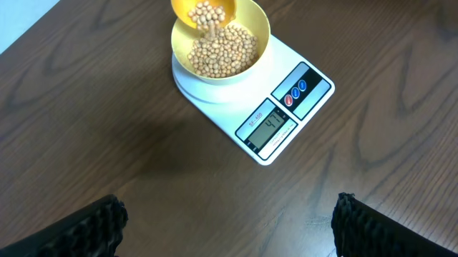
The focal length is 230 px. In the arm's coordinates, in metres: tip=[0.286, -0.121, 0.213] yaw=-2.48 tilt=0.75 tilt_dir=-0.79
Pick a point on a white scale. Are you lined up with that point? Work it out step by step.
White scale: pixel (261, 108)
Going straight down, the gripper lands at: (247, 202)
Gap right in the image ≈ 0.020 m
Gap up in the image ≈ 0.121 m
Image right, in the arm's axes = (cos(yaw), sin(yaw)) = (cos(-2.48), sin(-2.48)) = (-0.789, -0.614)
Image up, in the arm's axes = (-sin(yaw), cos(yaw)) = (0.614, -0.789)
Move = gap right * image right + gap up * image up = 0.020 * (-0.789, -0.614) + 0.121 * (0.614, -0.789) = (0.059, -0.108) m
Goal = tip + move = (0.286, -0.121) + (0.059, -0.108) = (0.345, -0.229) m
Length of the move = sqrt(0.059^2 + (-0.108)^2) = 0.123 m
Lined up (within 0.02 m)? 0.123 >= 0.02, so no
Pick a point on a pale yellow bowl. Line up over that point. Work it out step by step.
Pale yellow bowl: pixel (252, 18)
Going straight down, the gripper lands at: (247, 202)
Gap right in the image ≈ 0.010 m
Gap up in the image ≈ 0.228 m
Image right, in the arm's axes = (cos(yaw), sin(yaw)) = (cos(-2.48), sin(-2.48)) = (-0.789, -0.614)
Image up, in the arm's axes = (-sin(yaw), cos(yaw)) = (0.614, -0.789)
Move = gap right * image right + gap up * image up = 0.010 * (-0.789, -0.614) + 0.228 * (0.614, -0.789) = (0.132, -0.186) m
Goal = tip + move = (0.286, -0.121) + (0.132, -0.186) = (0.418, -0.307) m
Length of the move = sqrt(0.132^2 + (-0.186)^2) = 0.228 m
Lined up already (within 0.02 m)? 0.228 >= 0.02, so no
